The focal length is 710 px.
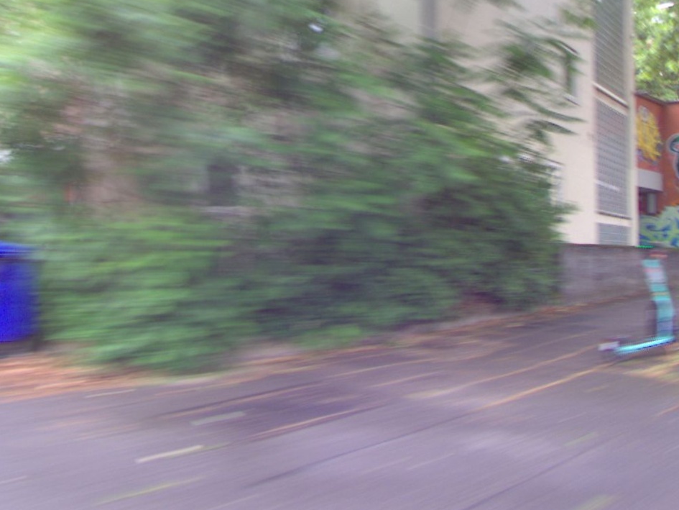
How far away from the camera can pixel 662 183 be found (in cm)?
2519

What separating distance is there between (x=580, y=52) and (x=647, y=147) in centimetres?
735

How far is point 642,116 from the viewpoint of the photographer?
2372 cm

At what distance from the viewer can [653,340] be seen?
832 cm

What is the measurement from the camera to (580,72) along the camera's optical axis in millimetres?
18032

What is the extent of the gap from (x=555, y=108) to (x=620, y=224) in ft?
19.6

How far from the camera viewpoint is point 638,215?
1028 inches

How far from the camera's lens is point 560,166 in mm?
16392

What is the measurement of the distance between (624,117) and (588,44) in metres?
3.81

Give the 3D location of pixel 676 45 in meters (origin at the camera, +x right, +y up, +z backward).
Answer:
(12.48, 7.32, -27.31)

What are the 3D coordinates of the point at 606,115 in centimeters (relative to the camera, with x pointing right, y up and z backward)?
(742, 364, -2016)

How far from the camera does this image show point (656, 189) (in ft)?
84.3

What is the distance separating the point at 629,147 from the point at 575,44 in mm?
5304

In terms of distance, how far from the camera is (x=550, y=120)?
619 inches

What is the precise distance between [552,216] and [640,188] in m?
7.54

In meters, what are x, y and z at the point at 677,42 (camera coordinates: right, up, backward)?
(11.89, 7.04, -25.89)

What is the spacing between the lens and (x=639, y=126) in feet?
73.5

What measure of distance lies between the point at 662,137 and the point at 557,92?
35.9 ft
